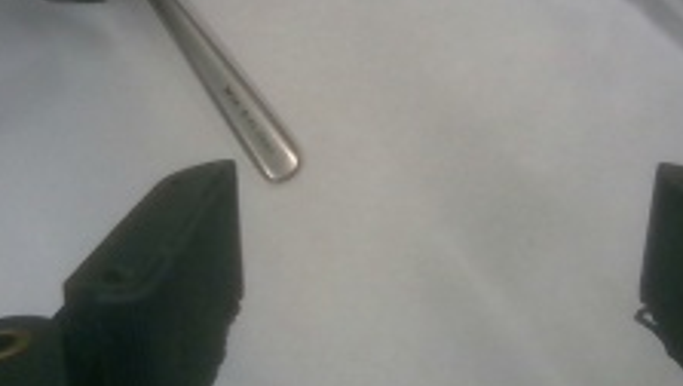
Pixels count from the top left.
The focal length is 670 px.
When pixel (127, 50) and pixel (194, 219) are compared by distance to the camera, the closer is pixel (194, 219).
The photo places pixel (277, 145) at a depth of 21.3 centimeters.
Looking at pixel (47, 280) and pixel (611, 185), the one further back is pixel (47, 280).
The z-distance from the camera to pixel (133, 191) is 21.9 centimeters.
Pixel (13, 84) is at a depth of 24.7 centimeters.
